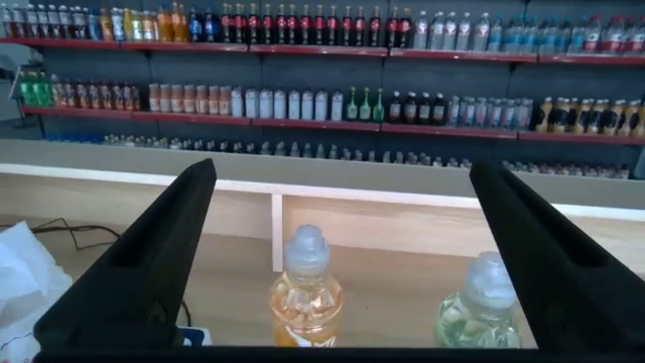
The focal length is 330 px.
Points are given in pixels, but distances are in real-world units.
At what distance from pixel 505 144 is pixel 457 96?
421 millimetres

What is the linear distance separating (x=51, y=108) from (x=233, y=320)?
2170mm

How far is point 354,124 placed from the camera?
6.358 feet

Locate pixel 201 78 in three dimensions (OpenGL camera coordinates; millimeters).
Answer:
(-766, 655, -2077)

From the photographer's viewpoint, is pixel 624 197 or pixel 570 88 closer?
pixel 624 197

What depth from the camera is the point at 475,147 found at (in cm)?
203.4

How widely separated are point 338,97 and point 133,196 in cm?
149.1

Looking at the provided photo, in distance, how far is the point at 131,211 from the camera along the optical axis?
0.647 metres

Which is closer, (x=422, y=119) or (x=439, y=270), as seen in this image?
(x=439, y=270)

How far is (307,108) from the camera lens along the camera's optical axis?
6.452 ft

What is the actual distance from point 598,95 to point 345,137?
1488 mm

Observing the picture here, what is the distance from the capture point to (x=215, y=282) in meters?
0.526

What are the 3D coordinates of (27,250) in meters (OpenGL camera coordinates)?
(-0.352, -0.083, -0.390)

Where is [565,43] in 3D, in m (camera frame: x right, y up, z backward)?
(1.230, 0.694, -1.644)

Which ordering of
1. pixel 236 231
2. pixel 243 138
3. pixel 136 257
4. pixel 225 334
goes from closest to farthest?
pixel 136 257, pixel 225 334, pixel 236 231, pixel 243 138

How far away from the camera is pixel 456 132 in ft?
6.057

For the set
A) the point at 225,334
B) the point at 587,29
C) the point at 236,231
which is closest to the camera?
the point at 225,334

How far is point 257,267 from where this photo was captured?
22.13 inches

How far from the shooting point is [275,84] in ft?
6.883

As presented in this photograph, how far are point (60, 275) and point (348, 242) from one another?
431 millimetres

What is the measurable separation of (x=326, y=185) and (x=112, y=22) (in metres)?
1.993

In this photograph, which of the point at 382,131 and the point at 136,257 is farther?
the point at 382,131

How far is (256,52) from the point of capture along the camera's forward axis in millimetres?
1996
